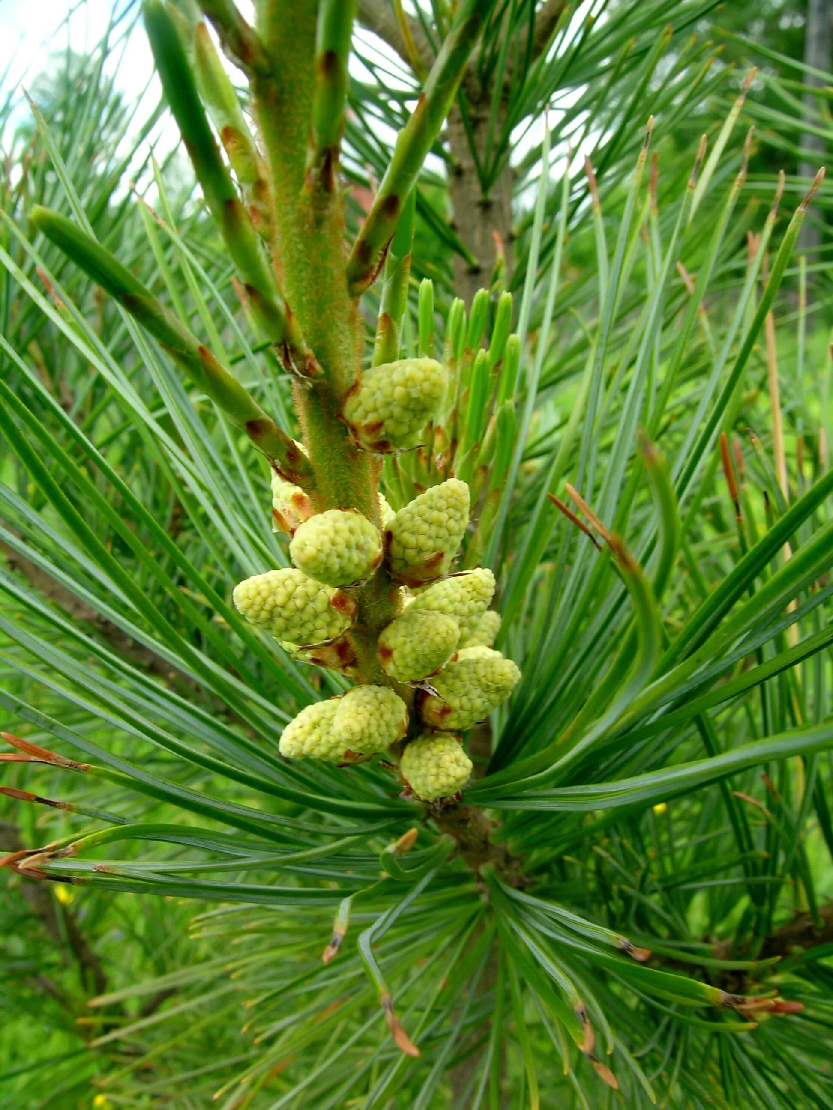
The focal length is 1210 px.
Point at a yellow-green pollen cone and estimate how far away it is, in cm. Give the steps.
Pixel: (295, 606)
Edge pixels: (235, 592), (351, 621)
Apparent size = √((351 − 235)² + (621 − 592)²) = 120 px
Physical size ≈ 1.2 cm
Distance from the camera = focal length × physical size ÷ apparent size = 1210 × 1.2 ÷ 120 = 12.1 cm
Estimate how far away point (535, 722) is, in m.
0.154
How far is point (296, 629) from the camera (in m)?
0.127
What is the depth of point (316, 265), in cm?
11.3
